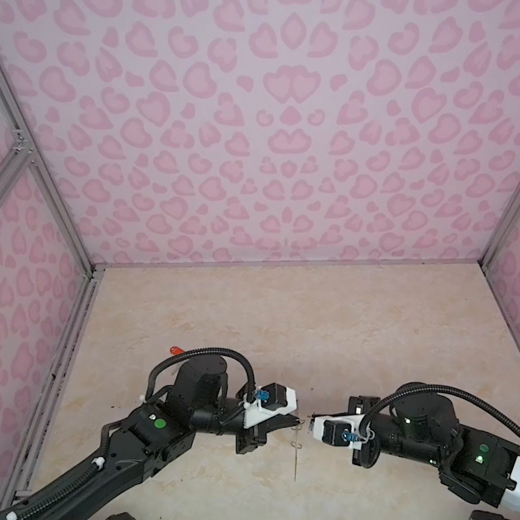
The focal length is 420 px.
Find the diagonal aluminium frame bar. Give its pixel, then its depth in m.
(18, 156), 0.900 m
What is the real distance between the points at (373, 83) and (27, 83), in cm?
72.5
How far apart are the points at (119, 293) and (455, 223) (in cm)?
95.8
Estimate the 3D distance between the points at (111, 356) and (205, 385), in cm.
55.7
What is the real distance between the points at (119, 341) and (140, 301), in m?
0.140
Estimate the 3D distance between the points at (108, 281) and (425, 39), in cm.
97.2
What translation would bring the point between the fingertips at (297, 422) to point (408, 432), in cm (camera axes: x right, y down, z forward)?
13.9, -2.8, -14.3
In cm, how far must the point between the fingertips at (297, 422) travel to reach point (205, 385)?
20.5
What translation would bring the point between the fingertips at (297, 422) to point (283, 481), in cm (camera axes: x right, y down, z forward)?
-1.7, 16.3, 14.4
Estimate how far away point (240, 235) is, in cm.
118.3
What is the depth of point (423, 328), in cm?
108.3
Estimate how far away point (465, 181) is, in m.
1.055
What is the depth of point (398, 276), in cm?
120.5
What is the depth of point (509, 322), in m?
1.149
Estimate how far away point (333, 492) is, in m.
0.830
